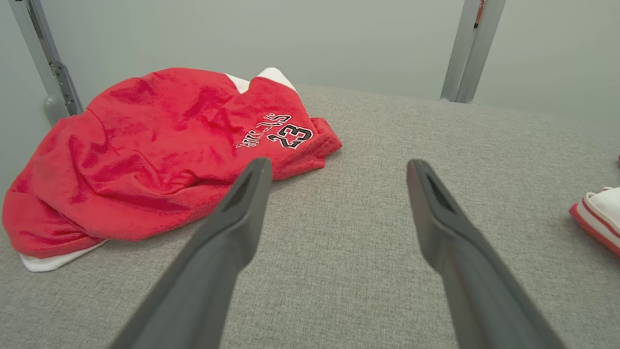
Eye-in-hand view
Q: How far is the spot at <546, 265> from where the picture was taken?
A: I'd estimate 21.3cm.
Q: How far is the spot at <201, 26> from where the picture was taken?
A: I'd estimate 71.6cm.
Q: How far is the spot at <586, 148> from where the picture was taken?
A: I'd estimate 32.9cm.
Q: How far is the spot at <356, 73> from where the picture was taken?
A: I'd estimate 72.3cm.
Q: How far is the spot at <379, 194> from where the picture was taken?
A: I'd estimate 26.5cm.
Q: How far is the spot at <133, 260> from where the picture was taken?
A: I'd estimate 22.1cm.
